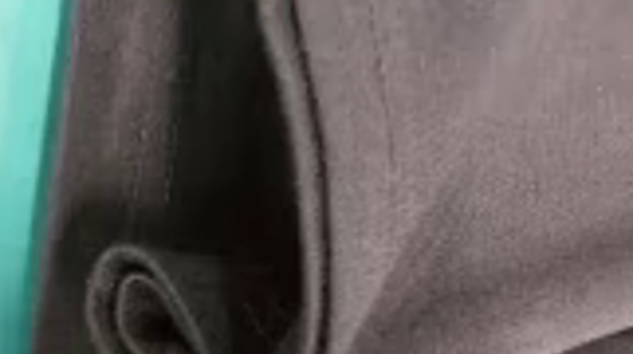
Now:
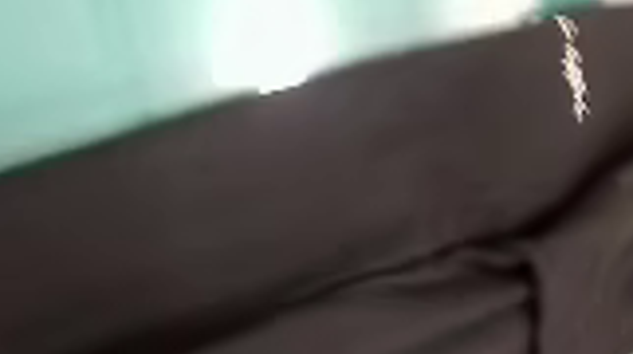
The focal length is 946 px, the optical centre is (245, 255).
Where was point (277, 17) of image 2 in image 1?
out of view
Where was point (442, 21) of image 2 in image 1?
out of view
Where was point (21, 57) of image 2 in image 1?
out of view
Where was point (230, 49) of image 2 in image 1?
out of view
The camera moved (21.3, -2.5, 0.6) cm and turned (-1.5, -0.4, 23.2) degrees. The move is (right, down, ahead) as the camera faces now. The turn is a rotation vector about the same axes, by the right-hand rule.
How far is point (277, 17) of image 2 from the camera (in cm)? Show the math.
In image 1: out of view, so can't triangulate
Depth by eye ~ 34.3 cm
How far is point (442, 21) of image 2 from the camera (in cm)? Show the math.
In image 1: out of view, so can't triangulate
Depth by eye ~ 39.6 cm
